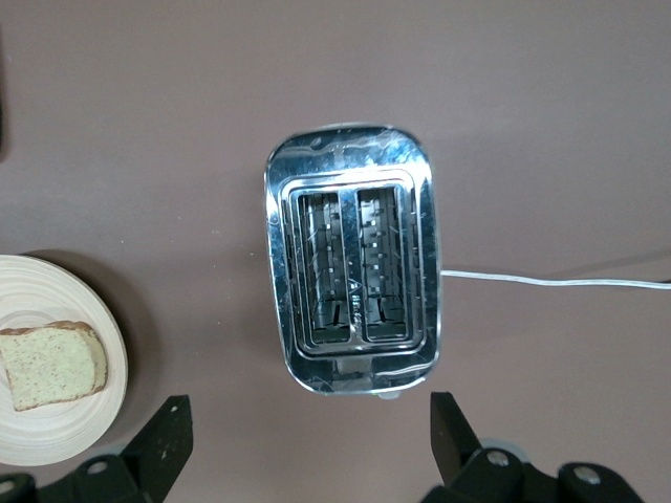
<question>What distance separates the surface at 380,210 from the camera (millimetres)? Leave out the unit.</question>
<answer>450</answer>
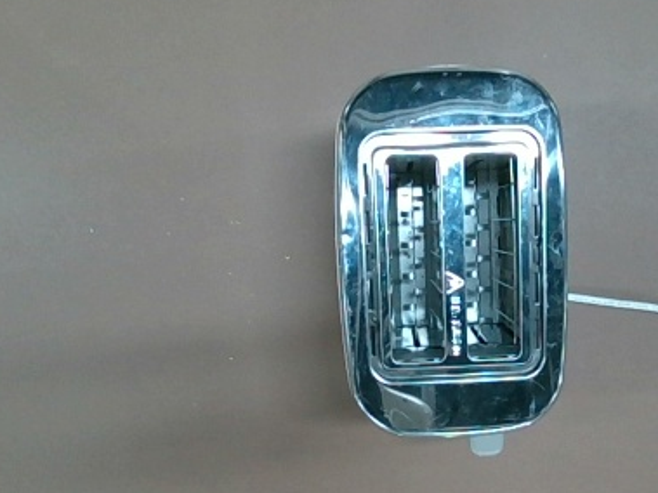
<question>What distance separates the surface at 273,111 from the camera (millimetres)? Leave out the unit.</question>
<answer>631</answer>
